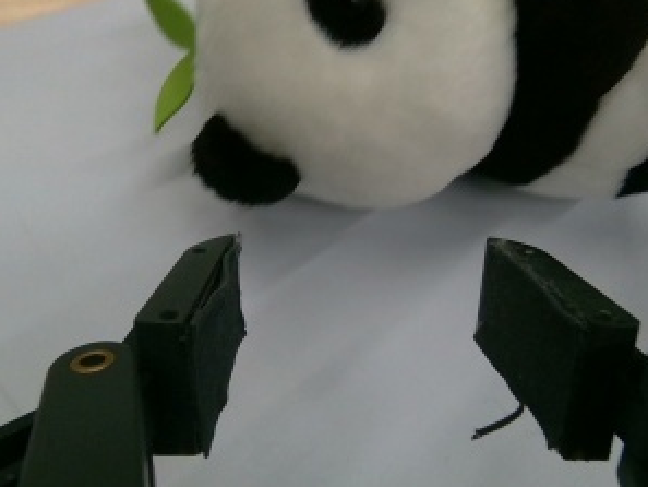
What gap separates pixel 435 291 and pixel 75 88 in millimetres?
201

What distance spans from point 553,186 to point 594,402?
0.492ft

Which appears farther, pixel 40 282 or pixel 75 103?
pixel 75 103

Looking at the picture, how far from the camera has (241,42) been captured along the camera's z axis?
0.150 meters

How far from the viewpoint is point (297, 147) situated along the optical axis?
0.163 m

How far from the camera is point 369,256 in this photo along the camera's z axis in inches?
8.14

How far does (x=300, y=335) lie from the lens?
0.182 metres

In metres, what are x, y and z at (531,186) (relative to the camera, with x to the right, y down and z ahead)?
(0.090, -0.025, 0.206)

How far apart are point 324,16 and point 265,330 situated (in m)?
0.111

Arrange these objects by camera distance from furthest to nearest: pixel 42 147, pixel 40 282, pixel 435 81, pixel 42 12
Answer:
pixel 42 12 → pixel 42 147 → pixel 40 282 → pixel 435 81

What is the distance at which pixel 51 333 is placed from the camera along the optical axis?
169mm

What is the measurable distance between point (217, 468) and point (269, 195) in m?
0.094

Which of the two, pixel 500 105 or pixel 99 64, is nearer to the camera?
pixel 500 105

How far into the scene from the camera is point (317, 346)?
0.181 meters

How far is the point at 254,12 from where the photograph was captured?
14.6cm

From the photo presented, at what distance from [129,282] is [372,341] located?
0.097 metres

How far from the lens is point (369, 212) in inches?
8.64

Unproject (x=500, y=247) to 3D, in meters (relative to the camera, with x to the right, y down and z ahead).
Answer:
(0.035, 0.001, 0.093)

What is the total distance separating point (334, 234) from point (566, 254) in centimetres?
11.1

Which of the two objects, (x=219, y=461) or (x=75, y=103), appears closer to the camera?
(x=219, y=461)

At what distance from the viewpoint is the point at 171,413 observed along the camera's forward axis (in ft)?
0.229

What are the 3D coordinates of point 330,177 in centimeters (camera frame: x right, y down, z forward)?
(0.2, -2.3, 17.1)

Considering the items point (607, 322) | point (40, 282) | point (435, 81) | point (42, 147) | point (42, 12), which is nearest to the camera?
point (607, 322)
